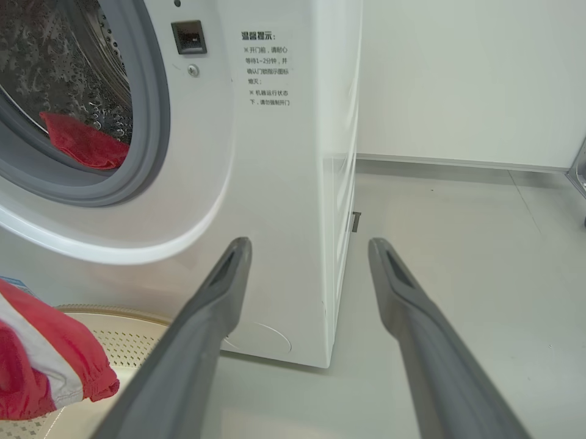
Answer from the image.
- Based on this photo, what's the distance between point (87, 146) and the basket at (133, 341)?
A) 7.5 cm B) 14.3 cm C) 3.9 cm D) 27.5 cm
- D
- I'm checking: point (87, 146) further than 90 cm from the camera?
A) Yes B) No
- B
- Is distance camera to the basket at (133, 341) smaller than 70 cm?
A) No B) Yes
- B
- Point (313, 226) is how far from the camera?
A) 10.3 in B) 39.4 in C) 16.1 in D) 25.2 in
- A
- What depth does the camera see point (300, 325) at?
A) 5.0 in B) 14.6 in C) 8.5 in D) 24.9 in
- B
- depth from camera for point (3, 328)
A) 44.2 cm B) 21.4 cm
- B
